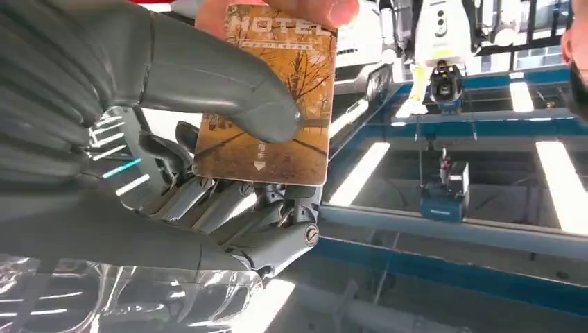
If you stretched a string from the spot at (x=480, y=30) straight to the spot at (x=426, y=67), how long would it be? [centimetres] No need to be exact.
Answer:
31 cm.
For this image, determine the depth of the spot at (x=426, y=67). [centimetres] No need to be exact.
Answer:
178 cm.
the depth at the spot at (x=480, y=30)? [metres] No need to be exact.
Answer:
1.60 m.
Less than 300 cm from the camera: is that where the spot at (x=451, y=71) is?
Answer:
Yes.
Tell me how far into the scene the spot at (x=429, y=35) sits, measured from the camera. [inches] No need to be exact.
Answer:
65 in.
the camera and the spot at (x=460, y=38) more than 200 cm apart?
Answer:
No.
